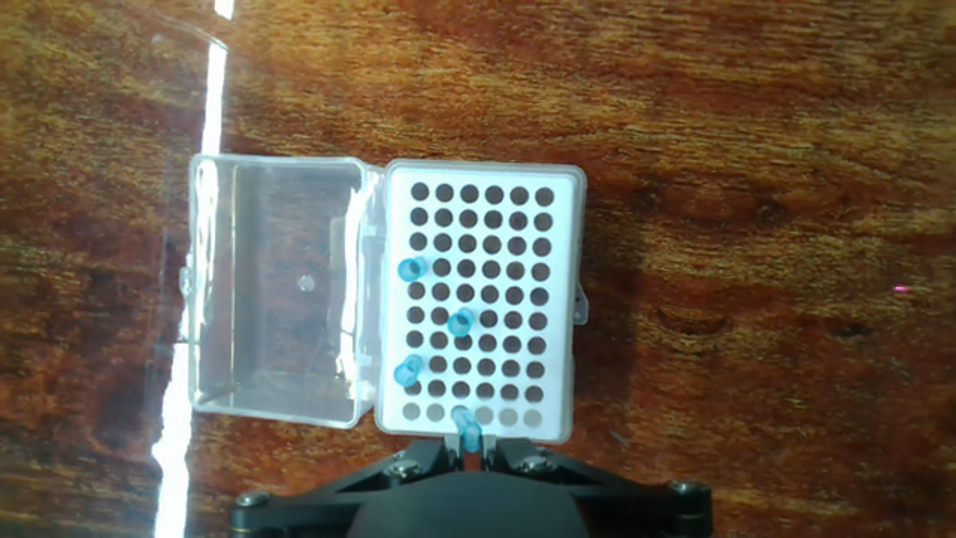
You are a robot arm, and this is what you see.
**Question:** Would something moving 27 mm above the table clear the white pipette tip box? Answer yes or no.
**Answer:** no

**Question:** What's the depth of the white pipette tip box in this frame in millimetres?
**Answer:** 345 mm

